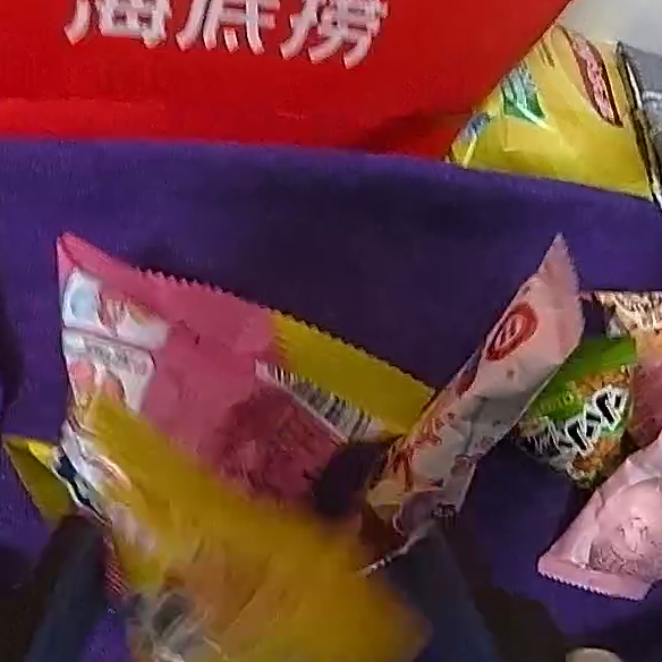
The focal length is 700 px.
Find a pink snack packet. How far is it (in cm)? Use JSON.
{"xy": [430, 468], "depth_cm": 14.9}
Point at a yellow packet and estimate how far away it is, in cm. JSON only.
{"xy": [561, 116], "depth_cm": 29.5}
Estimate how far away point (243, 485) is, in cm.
15.3
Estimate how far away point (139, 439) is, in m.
0.15
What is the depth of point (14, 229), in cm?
22.2
